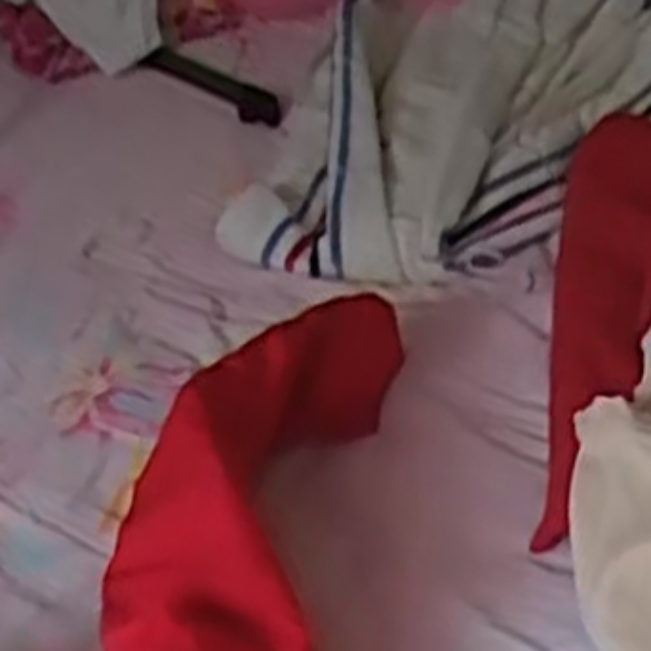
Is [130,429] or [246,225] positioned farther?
[246,225]

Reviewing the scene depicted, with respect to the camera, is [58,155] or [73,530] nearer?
[73,530]

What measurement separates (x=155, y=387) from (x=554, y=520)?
0.306 metres

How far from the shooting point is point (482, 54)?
1272 mm

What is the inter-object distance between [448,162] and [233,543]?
0.462 m

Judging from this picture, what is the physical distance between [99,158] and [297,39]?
0.775 ft

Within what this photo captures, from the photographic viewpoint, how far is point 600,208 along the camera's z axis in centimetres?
118.7

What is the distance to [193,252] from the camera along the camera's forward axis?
3.796 ft

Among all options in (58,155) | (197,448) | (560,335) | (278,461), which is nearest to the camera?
(197,448)

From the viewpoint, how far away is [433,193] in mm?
1109

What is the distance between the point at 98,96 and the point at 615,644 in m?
0.720

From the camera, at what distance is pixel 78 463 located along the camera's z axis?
966 millimetres

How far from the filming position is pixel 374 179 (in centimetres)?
112.8

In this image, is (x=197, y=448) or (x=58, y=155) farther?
(x=58, y=155)

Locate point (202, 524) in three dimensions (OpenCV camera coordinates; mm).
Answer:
(-68, 110, 777)

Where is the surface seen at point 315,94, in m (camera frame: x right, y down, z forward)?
(-0.009, -0.208, 1.282)

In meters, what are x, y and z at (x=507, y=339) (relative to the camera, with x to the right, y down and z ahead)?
(0.138, 0.011, 1.064)

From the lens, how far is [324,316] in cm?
93.9

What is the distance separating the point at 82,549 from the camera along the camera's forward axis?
0.908m

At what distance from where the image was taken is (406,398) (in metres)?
1.014

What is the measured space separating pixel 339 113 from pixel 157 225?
185mm

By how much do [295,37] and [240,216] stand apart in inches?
10.52

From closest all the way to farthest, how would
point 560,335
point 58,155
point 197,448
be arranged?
point 197,448
point 560,335
point 58,155
